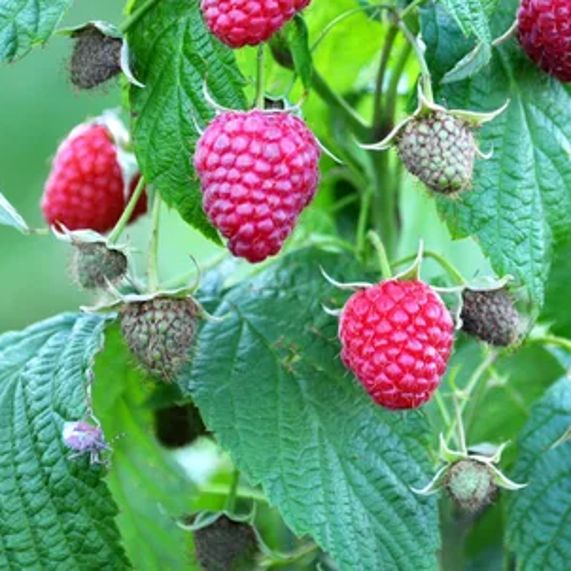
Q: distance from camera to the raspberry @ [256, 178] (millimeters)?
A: around 315 mm
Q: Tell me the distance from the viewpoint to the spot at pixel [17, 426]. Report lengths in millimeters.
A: around 348 mm
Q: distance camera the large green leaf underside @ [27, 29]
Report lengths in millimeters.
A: around 326 mm
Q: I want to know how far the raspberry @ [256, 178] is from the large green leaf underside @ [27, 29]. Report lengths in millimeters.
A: around 43 mm
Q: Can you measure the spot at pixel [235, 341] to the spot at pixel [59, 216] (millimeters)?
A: around 37 mm
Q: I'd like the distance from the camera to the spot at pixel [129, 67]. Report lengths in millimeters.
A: around 337 mm
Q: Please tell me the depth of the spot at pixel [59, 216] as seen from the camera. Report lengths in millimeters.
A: around 360 mm
